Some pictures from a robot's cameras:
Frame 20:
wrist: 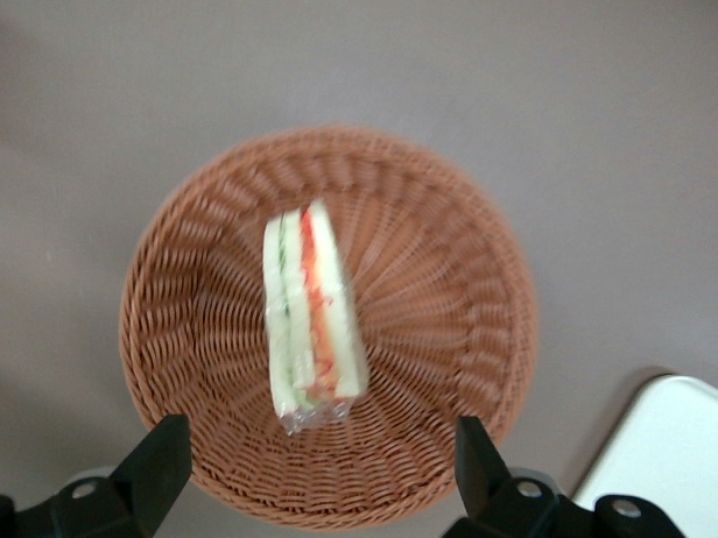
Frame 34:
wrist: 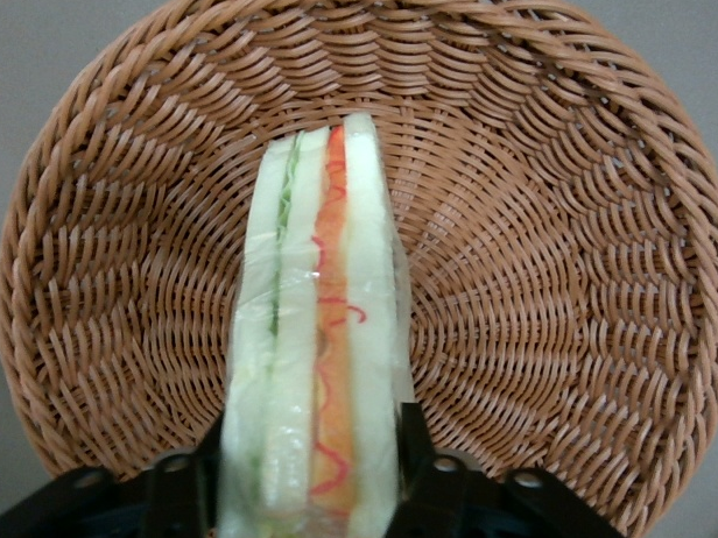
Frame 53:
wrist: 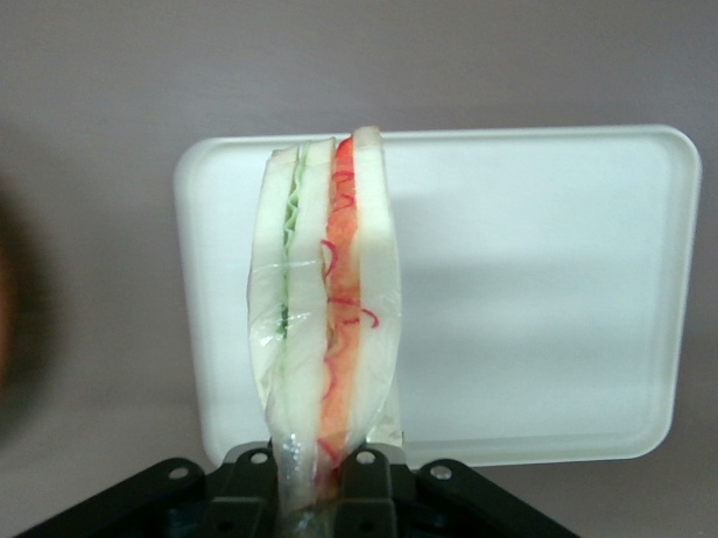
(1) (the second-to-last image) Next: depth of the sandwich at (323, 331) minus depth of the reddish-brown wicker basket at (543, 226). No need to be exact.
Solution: -7 cm
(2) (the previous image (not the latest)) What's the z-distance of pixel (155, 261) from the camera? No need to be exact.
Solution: 22 cm
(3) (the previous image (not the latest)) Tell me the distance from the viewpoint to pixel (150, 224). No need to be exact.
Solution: 21 cm
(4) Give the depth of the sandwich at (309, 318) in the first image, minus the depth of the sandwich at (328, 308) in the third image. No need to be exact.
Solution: 13 cm
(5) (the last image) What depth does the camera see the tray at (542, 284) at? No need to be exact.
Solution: 35 cm
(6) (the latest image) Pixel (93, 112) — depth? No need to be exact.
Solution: 33 cm
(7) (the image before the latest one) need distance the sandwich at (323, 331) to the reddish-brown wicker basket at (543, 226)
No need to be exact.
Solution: 13 cm
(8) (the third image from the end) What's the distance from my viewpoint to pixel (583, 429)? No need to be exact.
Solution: 39 cm
